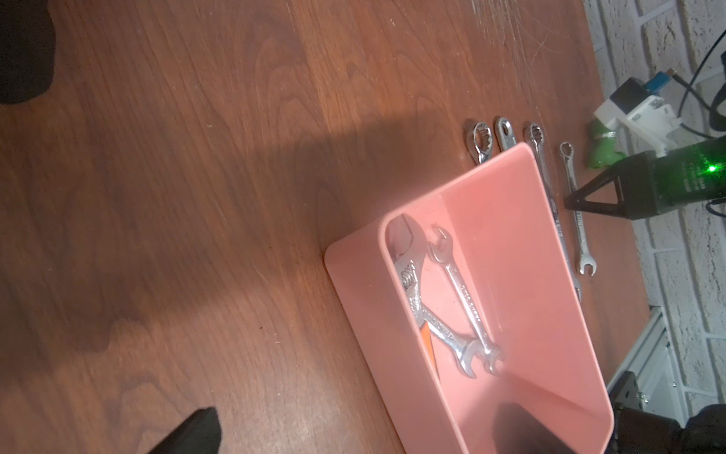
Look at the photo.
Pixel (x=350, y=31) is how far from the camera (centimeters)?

Close to 25.0 centimeters.

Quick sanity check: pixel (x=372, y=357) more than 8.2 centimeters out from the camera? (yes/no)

Yes

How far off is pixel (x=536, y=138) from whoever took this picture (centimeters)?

The camera is 38.9 centimeters from pixel (x=536, y=138).

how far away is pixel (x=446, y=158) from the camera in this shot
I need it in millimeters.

The camera is 294 millimeters from pixel (x=446, y=158).

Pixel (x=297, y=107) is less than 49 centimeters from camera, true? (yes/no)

Yes

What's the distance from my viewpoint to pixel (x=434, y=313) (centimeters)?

Its depth is about 25.6 centimeters.

